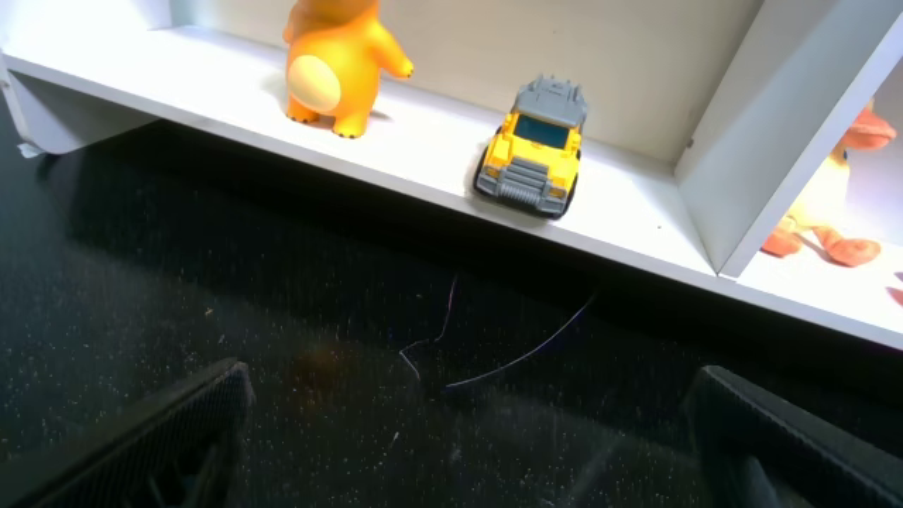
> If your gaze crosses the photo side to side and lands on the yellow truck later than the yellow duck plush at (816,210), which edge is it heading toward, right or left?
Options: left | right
left
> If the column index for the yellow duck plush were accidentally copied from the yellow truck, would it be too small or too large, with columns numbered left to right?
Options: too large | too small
too small
